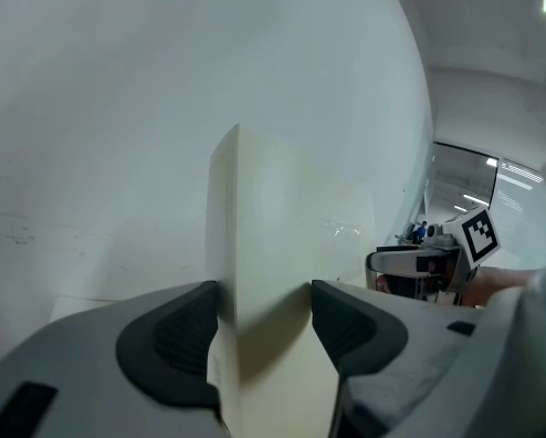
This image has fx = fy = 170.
I'd like to know how much farther the point at 199,219 is than the point at 339,313 from where the camera is. Answer in cm. No need to be exact. Answer: 26
I'd like to know how much farther the point at 182,66 is than the point at 280,150 from where the camera is. Answer in cm. No need to be exact. Answer: 8
Say the depth of the point at 227,166. Answer in cm. No need to be exact. Answer: 10
Check if the point at 248,285 is closer to camera than the point at 315,244. (yes/no) Answer: yes
I want to know how far the point at 227,166 is from the point at 315,244. Answer in cm. No need to be exact. Answer: 8
